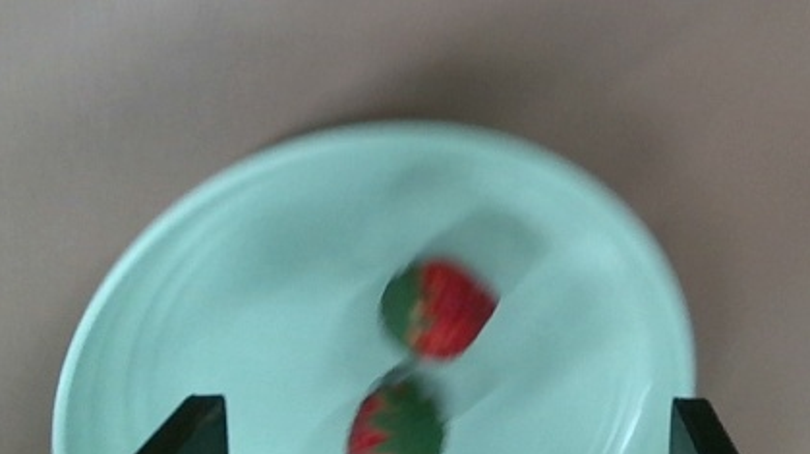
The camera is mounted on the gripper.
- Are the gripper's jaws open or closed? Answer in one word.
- Open
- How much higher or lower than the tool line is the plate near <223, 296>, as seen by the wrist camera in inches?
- Up: 0.2 inches.
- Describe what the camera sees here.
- Two red strawberries with green tops sit on a pale teal plate, which rests on a plain brownish-grey surface. The dark tips of a gripper show at the bottom edge on the left and right. The picture is somewhat blurry.
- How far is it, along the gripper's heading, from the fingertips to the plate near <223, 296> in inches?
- 2.6 inches.
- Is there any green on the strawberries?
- Yes, both strawberries have green leafy tops.
